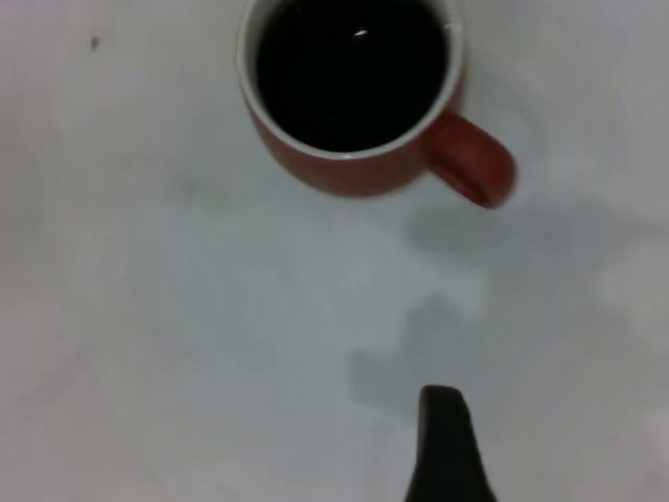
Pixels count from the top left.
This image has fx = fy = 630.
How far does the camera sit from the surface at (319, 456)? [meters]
0.316 m
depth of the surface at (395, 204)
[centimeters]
31.5 cm
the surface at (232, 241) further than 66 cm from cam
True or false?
False
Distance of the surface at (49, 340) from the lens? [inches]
12.8 in
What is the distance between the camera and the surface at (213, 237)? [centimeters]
32.1 cm
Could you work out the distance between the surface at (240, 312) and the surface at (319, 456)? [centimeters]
8.1 cm
